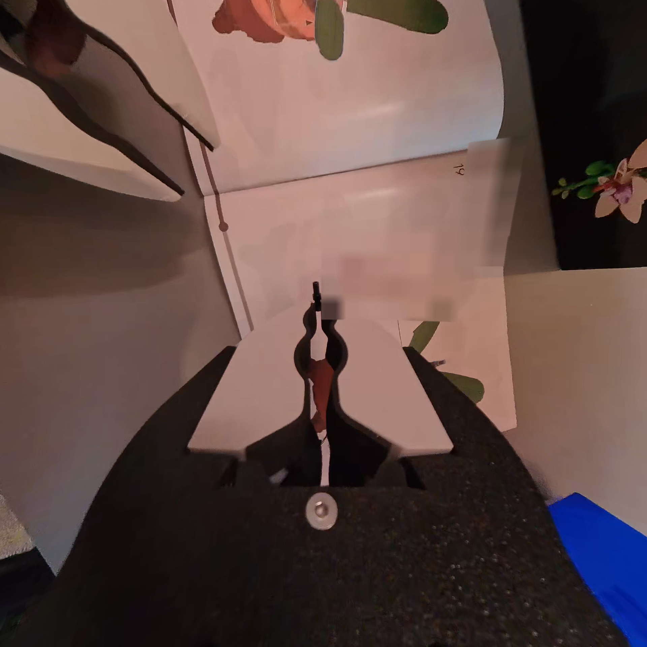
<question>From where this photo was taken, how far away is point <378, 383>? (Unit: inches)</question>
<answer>about 3.2 inches</answer>
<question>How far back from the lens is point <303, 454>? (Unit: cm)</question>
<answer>about 17.9 centimeters</answer>
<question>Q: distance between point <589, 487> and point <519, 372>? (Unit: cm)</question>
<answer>about 12.6 centimeters</answer>
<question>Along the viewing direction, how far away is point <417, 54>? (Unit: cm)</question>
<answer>about 15.2 centimeters</answer>
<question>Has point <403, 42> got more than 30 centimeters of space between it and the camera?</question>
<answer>nope</answer>
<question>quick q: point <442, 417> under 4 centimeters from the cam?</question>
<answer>nope</answer>
